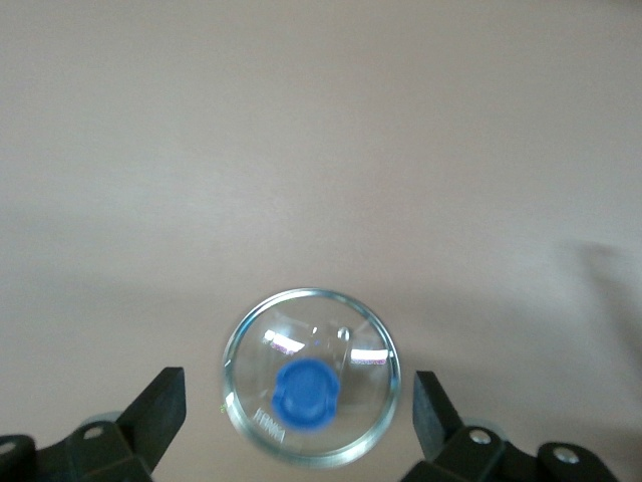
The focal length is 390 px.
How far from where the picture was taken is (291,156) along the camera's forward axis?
1.277 feet

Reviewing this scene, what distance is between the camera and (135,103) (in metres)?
0.40

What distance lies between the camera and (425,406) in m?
0.13

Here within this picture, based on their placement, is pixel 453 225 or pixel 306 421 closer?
pixel 306 421

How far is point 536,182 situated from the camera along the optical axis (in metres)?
0.38

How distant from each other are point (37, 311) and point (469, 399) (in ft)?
1.46

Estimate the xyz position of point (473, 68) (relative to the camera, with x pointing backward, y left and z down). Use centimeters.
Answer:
(-38.5, -14.9, -17.6)

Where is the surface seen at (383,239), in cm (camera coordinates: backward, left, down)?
(-38.4, -5.9, -0.6)

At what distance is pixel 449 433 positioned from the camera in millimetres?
114

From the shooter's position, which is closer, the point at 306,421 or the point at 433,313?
the point at 306,421

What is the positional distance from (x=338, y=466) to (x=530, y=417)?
19.3 centimetres

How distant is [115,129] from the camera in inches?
15.63

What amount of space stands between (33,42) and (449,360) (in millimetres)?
536

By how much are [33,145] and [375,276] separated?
14.87 inches

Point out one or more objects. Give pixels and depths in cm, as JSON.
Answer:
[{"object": "lid", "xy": [311, 377], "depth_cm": 32.9}]

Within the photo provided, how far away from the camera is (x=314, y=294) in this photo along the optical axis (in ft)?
1.26

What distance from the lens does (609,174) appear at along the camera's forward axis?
1.239ft
